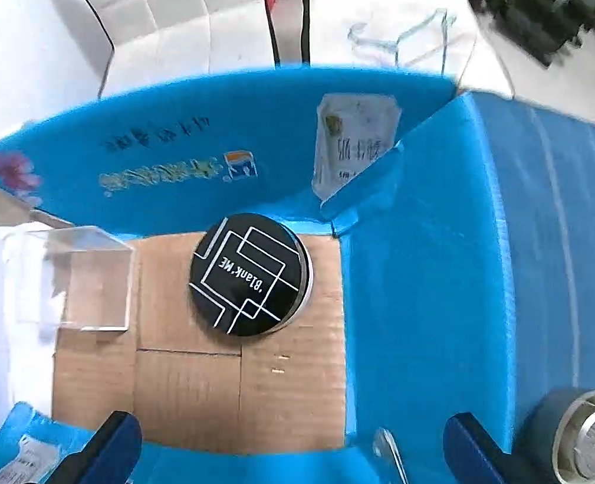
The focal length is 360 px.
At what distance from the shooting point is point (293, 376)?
0.703 feet

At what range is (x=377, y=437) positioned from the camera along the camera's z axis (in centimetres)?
17.5

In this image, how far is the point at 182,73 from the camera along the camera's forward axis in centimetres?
69.4

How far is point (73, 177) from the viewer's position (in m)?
0.202

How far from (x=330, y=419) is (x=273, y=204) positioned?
13.8 cm

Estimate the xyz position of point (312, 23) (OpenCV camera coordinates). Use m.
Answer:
(0.034, -0.476, 0.682)

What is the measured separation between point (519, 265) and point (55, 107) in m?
1.031

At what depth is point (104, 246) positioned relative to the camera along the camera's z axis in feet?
0.825

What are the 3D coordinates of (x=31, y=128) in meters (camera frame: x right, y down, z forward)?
(-0.153, -0.075, 0.164)

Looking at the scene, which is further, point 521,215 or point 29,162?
point 521,215

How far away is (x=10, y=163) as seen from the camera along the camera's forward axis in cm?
18.3

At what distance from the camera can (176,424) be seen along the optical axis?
8.43 inches

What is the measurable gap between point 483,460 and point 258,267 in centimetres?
15.6

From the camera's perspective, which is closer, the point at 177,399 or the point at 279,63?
the point at 177,399

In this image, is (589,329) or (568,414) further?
(589,329)

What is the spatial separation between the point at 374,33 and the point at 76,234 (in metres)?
0.679

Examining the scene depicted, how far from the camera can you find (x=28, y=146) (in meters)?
0.175

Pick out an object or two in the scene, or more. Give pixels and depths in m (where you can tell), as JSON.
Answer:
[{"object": "open blue cardboard box", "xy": [500, 241], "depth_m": 0.123}, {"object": "round black tin", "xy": [250, 282], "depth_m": 0.204}, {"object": "metal disc", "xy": [582, 435], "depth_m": 0.145}, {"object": "clear plastic case", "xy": [82, 282]}]
